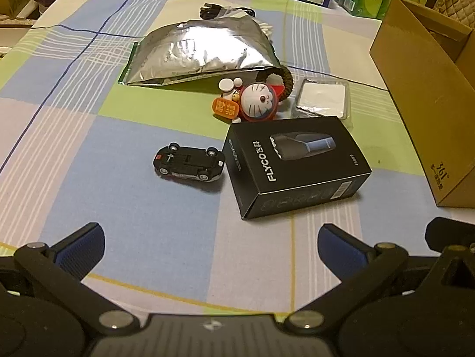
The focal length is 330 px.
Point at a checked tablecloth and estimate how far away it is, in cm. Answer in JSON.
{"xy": [55, 150], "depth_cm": 30.5}
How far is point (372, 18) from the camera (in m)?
0.654
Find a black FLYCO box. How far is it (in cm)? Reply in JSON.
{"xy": [297, 166], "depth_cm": 27.9}
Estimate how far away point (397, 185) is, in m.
0.341
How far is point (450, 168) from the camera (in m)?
0.303
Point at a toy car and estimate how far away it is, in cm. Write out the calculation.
Pixel: (189, 162)
Endpoints: (153, 158), (223, 166)
Size in the image = √((223 - 153)² + (166 - 158)²) = 70 px
Actual size ≈ 6.3 cm
Distance from the camera = focal length × actual size / size in the image = 330 × 6.3 / 70 = 29.7 cm
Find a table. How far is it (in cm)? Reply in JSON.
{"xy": [177, 255], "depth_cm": 25.9}
